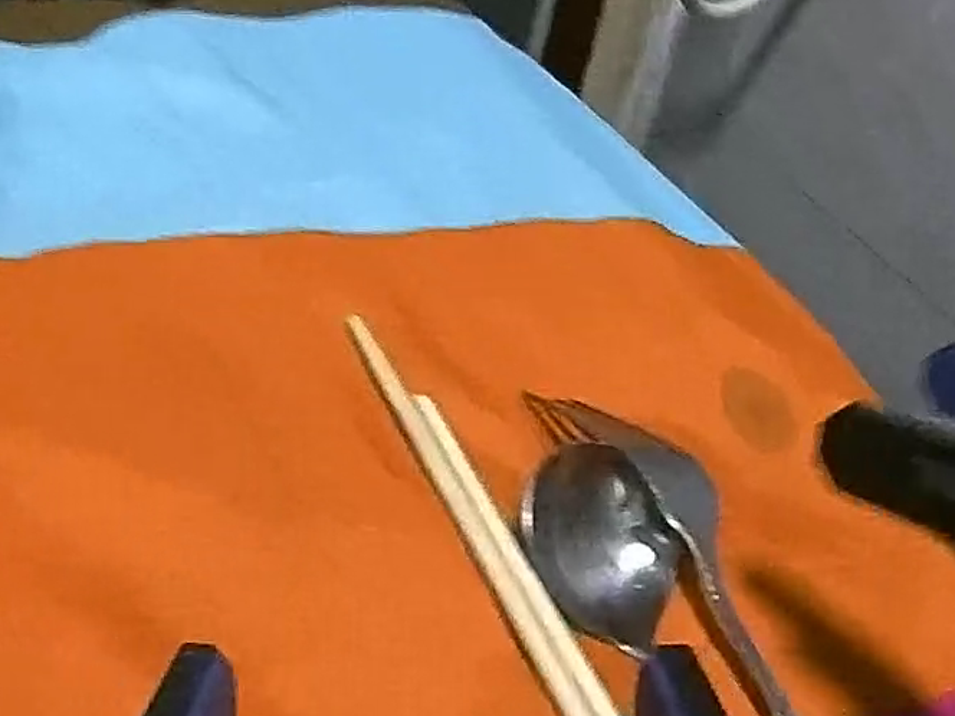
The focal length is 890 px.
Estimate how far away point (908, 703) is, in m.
0.179
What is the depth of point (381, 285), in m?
0.258
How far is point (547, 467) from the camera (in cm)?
20.3
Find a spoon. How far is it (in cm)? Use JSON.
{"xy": [594, 534], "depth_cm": 19.2}
